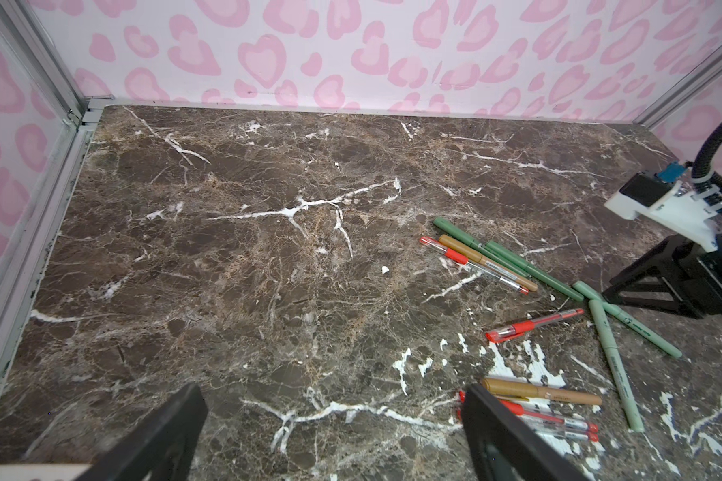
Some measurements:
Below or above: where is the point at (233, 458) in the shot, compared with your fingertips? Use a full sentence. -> The point at (233, 458) appears below the fingertips in the shot.
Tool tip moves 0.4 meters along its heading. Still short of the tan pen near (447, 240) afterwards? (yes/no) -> no
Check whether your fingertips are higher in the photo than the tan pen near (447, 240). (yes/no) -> No.
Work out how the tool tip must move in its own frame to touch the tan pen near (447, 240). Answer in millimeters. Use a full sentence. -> The hand-frame displacement from the fingertips to the tan pen near (447, 240) is 156 millimeters right, 76 millimeters down and 267 millimeters forward.
